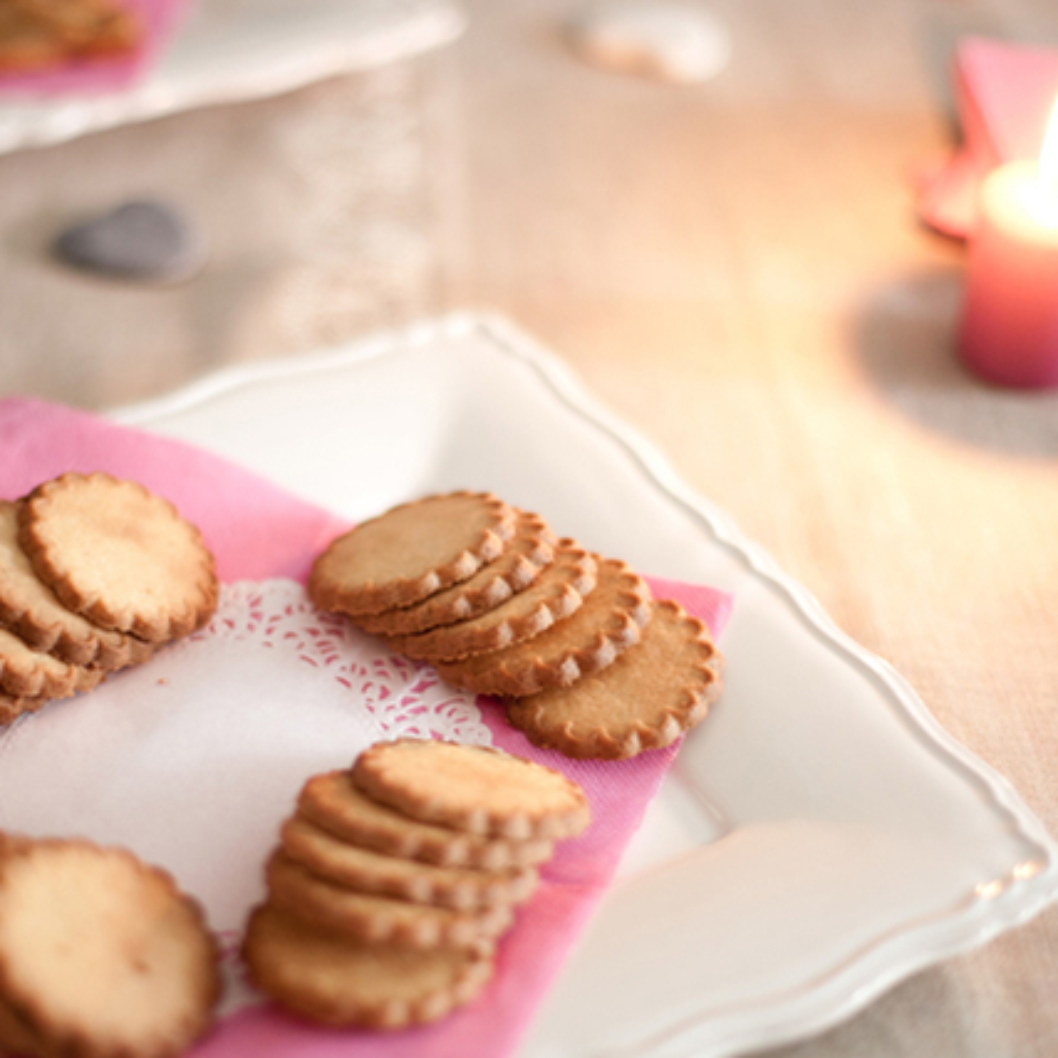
Check whether the lit candle at pixel (1041, 258) lies at a greater depth than the scalloped edge cookie at pixel (355, 974).
1. Yes 2. No
-> 1. Yes
From where this photo was taken, how far away is pixel (992, 667)?
1. 98.0 cm 2. 53.2 cm
-> 2. 53.2 cm
The stack of shortbread cookie at pixel (3, 945) or the white lace doily at pixel (187, 744), which one's closer?
1. the white lace doily 2. the stack of shortbread cookie
-> 2. the stack of shortbread cookie
